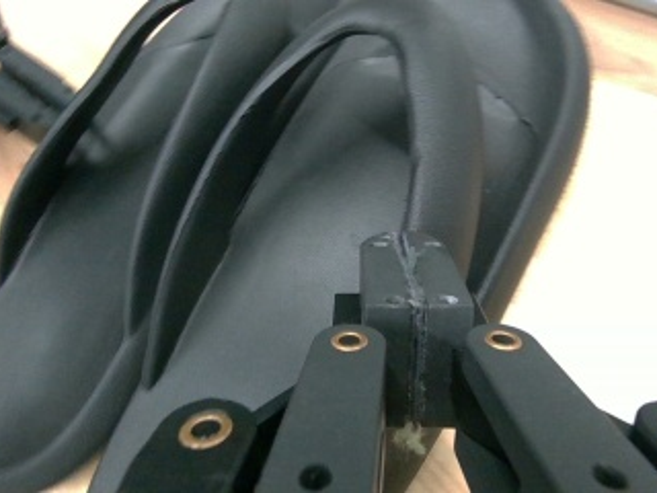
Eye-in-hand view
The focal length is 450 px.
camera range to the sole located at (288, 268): 18.4 centimetres
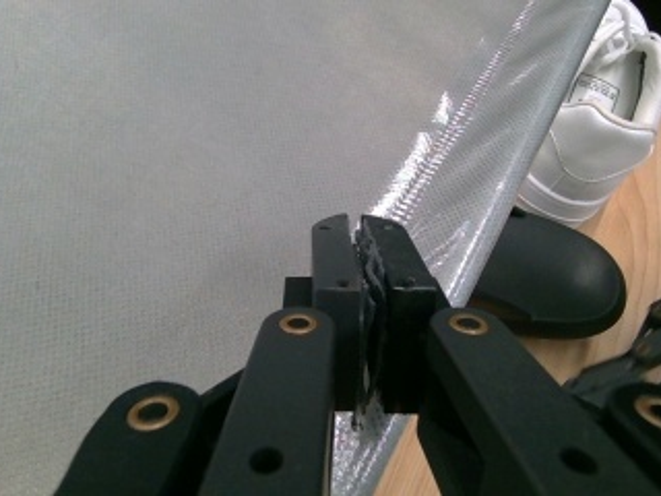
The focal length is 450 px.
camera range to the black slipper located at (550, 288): 29.0 centimetres
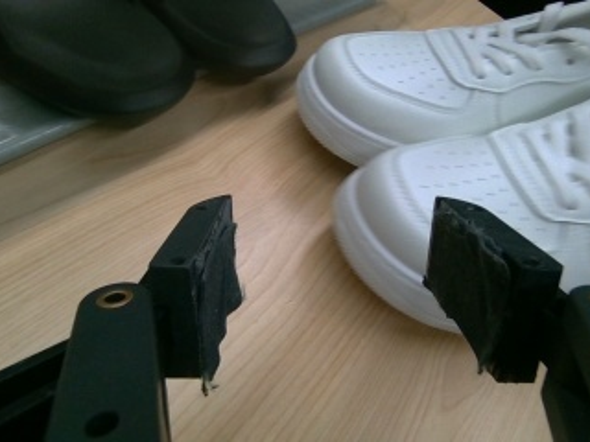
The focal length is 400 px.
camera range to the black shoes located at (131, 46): 22.0 centimetres
